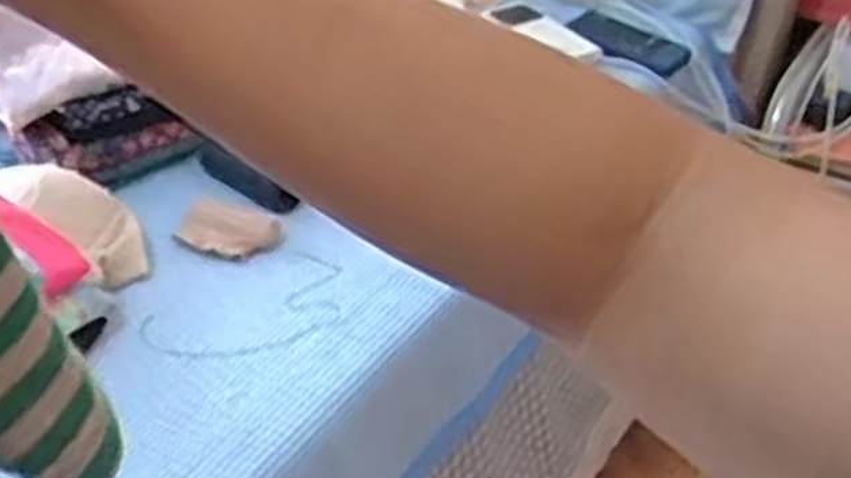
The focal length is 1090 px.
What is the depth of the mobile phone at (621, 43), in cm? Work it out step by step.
Opposite edges: (571, 20), (685, 66)
Real size parallel to the image plane ≈ 14.4 cm
Size in pixels = sqrt((685 - 571)^2 + (66 - 20)^2) = 123 px
Depth = focal length * real size / size in pixels = 1090 * 14.4 / 123 = 127.6 cm
